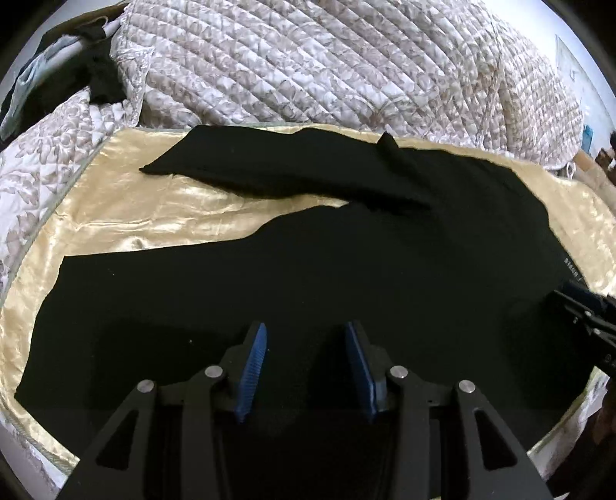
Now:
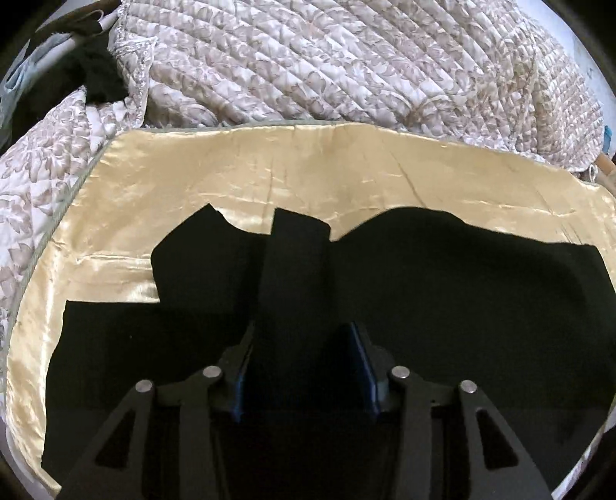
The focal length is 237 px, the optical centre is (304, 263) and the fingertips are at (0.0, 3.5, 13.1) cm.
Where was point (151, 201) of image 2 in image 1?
[141, 186]
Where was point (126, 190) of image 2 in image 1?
[121, 177]
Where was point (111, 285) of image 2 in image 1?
[104, 243]
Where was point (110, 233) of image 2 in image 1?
[105, 208]
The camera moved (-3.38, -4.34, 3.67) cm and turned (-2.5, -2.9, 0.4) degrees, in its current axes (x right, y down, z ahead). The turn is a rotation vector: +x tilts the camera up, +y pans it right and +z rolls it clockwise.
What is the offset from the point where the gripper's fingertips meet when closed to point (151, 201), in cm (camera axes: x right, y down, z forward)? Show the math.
In image 1: (141, 186)
Lens distortion: too large to triangulate
Depth by eye ≈ 20.2 cm
Right of the camera ≈ -15.8 cm
Down from the camera ≈ -6.4 cm
From the fingertips = (right, down, depth) − fingertips = (-15.8, -6.4, 20.2) − (0.0, 3.5, 13.1) = (-15.8, -9.9, 7.1) cm
Would the fingertips close on that exact spot? no
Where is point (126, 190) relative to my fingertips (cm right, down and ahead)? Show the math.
In image 1: (121, 177)
Lens distortion: too large to triangulate
Depth by eye ≈ 21.4 cm
Right of the camera ≈ -21.1 cm
Down from the camera ≈ -8.8 cm
From the fingertips = (right, down, depth) − fingertips = (-21.1, -8.8, 21.4) − (0.0, 3.5, 13.1) = (-21.1, -12.3, 8.3) cm
Would the fingertips close on that exact spot? no
